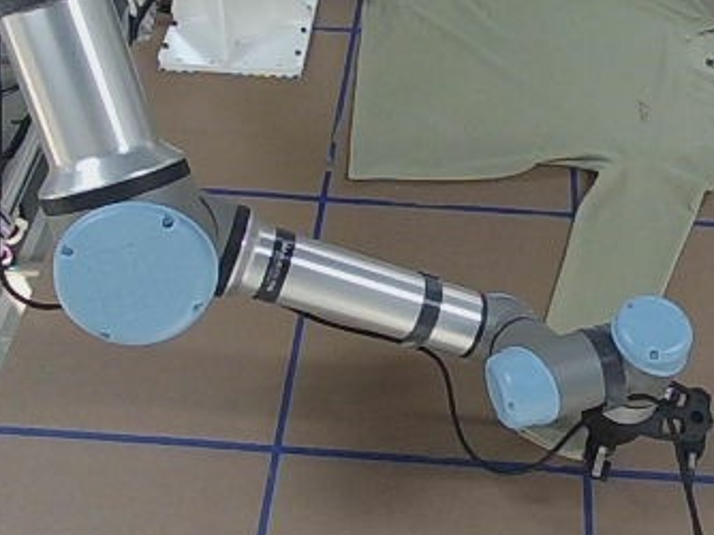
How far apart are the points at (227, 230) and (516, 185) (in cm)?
61.6
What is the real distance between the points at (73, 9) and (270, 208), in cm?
68.5
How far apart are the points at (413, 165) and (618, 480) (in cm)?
57.4
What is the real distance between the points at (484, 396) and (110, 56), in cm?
66.8
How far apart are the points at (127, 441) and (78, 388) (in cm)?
11.0
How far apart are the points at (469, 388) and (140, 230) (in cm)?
59.4
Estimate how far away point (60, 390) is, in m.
1.064
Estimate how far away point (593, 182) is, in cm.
125.6
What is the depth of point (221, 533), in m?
0.959
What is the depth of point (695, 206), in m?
1.239
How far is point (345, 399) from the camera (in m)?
1.058
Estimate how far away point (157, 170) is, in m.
0.603
